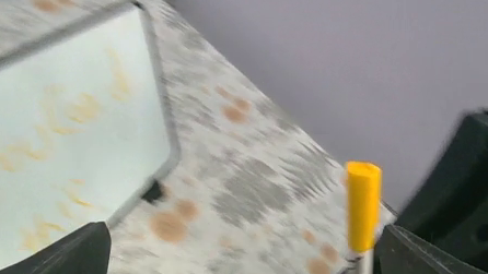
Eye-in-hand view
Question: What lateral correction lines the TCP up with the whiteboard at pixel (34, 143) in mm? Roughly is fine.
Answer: The arm's lateral step to align the jaws with the whiteboard is 191 millimetres left.

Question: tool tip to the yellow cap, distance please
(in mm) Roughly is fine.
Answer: The yellow cap is located 52 millimetres from the end effector's fingertips.

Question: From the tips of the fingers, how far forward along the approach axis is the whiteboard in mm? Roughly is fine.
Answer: Depth-wise, along the approach, the whiteboard lies in front of the fingers by 204 millimetres.

